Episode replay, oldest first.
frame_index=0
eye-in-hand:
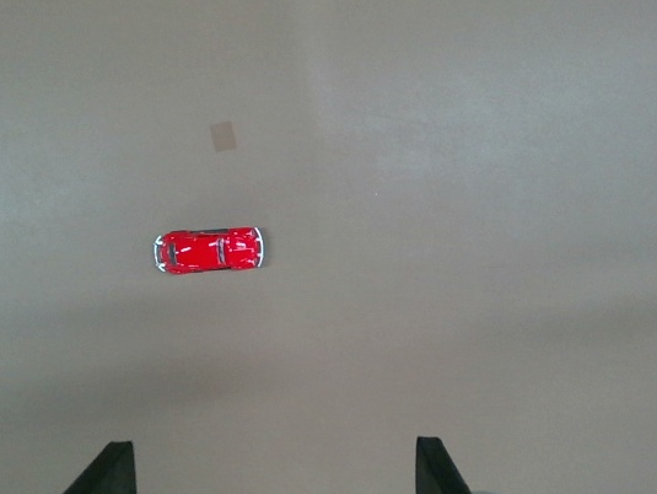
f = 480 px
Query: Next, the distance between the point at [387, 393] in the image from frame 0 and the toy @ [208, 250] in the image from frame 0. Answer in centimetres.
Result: Roughly 26.2 centimeters in a straight line.
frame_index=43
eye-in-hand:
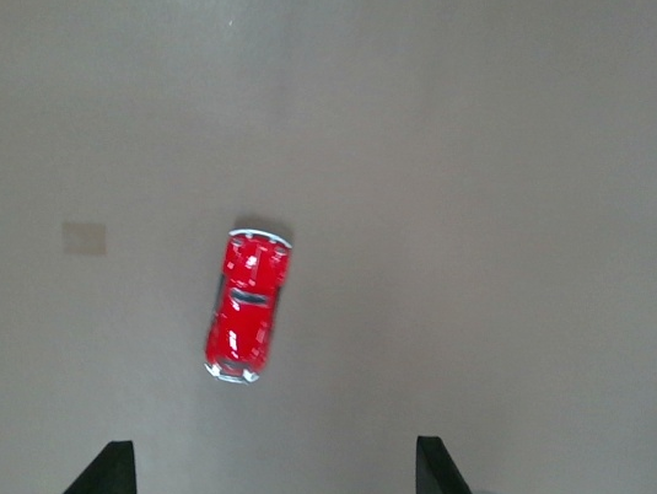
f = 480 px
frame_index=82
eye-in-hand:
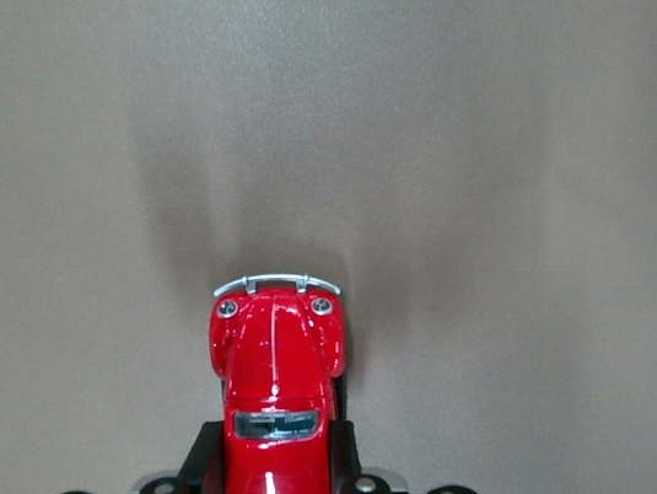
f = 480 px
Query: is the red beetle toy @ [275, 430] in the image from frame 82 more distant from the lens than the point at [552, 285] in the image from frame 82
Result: No.
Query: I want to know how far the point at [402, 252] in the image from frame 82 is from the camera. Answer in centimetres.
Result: Around 16.1 centimeters.
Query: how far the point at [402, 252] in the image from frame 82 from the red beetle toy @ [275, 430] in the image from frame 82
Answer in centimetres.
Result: ~7.0 centimeters
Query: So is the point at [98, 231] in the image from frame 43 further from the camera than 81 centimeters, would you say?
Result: No.
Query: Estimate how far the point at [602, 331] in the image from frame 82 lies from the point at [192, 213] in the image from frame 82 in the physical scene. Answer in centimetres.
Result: Straight line: 14.5 centimeters.
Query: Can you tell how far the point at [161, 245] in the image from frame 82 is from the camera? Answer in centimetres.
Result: Depth: 16.1 centimeters.
